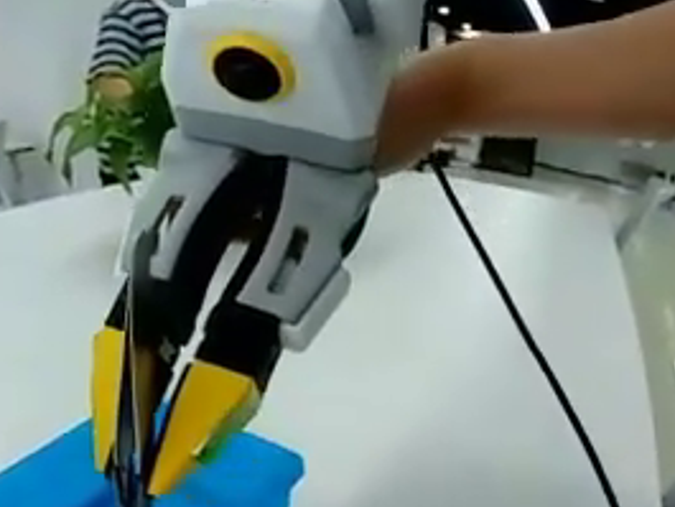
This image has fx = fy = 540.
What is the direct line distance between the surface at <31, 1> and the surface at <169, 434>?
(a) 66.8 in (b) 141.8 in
(b)
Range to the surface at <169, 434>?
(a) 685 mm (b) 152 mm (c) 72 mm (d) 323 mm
(b)
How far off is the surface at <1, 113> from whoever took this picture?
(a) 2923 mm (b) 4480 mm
(a)
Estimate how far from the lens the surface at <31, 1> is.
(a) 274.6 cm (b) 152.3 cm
(a)
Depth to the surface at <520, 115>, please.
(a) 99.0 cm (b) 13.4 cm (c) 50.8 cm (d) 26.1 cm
(d)
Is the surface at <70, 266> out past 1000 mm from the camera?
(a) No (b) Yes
(a)
